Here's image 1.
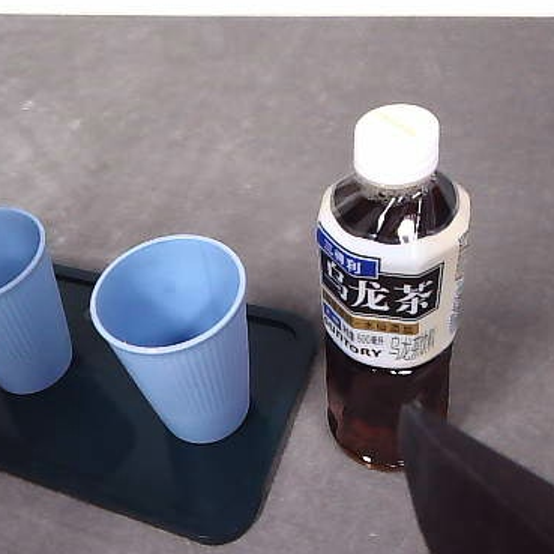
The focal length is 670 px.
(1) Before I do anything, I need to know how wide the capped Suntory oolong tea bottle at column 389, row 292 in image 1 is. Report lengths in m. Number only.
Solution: 0.058
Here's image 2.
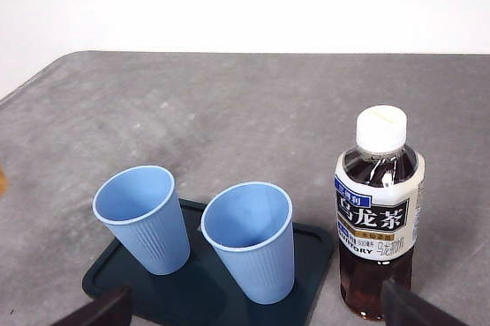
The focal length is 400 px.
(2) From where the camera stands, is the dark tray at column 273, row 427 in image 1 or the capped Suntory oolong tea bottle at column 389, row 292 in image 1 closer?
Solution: capped Suntory oolong tea bottle
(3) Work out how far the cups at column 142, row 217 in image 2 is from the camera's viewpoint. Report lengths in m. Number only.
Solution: 0.374
